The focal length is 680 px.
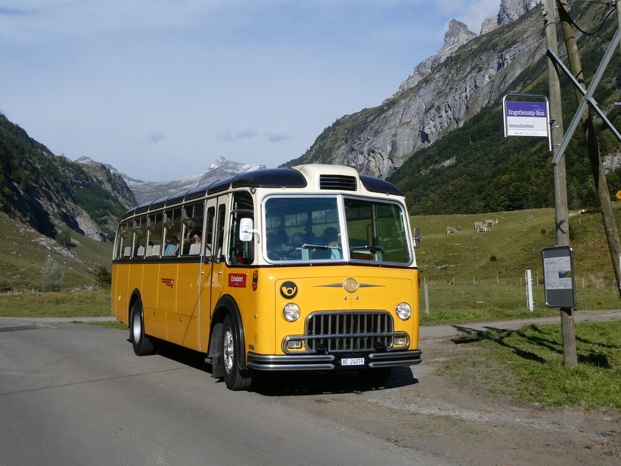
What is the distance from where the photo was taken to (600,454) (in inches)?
251

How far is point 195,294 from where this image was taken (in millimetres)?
11659

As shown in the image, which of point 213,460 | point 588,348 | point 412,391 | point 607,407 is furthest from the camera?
point 588,348

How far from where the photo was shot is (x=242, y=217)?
1000 centimetres

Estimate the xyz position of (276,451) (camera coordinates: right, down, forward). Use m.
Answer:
(-0.32, 2.11, 6.60)

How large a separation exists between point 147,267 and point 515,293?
97.5ft

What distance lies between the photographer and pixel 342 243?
9.72m

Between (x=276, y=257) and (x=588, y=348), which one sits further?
(x=588, y=348)

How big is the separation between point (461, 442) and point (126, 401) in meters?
4.77

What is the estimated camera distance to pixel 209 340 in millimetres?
10821

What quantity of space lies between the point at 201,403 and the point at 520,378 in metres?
4.96

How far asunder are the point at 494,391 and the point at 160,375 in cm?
577

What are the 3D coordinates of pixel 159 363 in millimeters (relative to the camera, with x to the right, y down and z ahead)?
(-3045, 2620, 13768)

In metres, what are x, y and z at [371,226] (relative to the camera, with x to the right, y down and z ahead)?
(0.91, -0.10, 10.12)

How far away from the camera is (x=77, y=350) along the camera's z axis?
53.8 ft

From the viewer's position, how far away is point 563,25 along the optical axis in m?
13.0

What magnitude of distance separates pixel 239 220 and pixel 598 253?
5869cm

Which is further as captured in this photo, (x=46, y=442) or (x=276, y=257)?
(x=276, y=257)

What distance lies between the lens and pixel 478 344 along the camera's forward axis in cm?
1523

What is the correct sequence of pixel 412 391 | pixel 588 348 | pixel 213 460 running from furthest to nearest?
pixel 588 348 → pixel 412 391 → pixel 213 460

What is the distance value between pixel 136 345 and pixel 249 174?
685 cm

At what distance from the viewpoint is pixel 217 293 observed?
1067 cm
